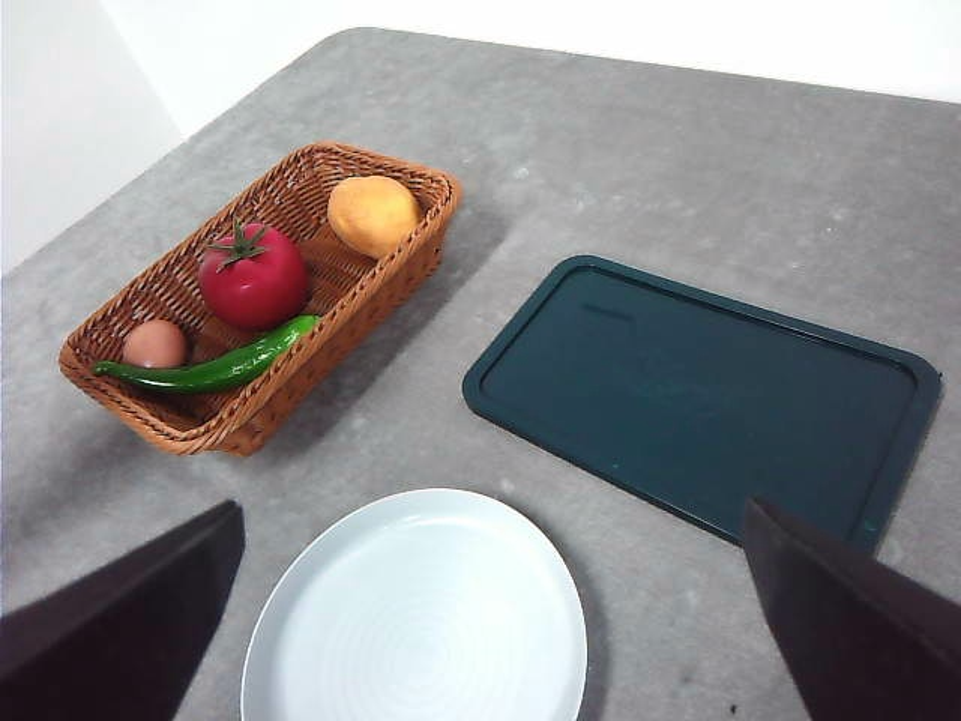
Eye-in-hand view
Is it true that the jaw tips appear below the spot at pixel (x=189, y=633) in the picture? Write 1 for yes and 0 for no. 0
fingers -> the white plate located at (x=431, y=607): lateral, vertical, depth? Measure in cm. 3.5 left; 19.6 down; 20.1 forward
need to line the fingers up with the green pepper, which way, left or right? left
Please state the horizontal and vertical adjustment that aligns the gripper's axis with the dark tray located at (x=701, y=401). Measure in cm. 13.2 right; 10.8 down
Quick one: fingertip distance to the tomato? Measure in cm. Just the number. 43.4
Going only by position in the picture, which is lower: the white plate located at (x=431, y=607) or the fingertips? the white plate located at (x=431, y=607)
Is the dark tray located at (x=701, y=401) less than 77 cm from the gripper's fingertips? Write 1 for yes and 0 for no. 1
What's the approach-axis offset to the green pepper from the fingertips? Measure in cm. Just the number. 35.0
